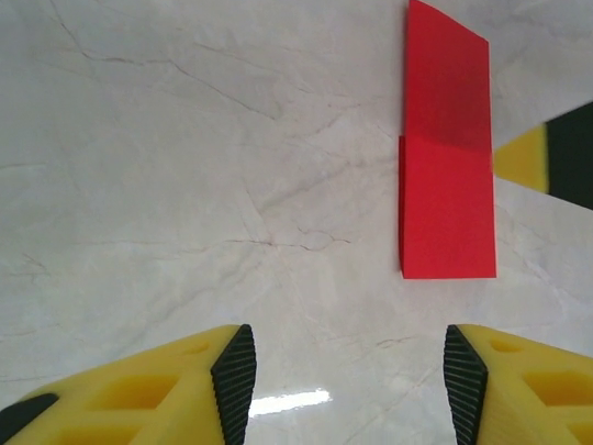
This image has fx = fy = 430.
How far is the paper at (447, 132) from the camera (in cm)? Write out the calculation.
Real size ≈ 19.6 cm
Edge pixels: (447, 15), (447, 278)
Size in pixels = 278 - 15 = 263 px
Depth = focal length * real size / size in pixels = 430 * 19.6 / 263 = 32.0 cm
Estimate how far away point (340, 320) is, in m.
0.250
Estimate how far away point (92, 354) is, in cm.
17.8
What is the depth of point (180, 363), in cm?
7.1
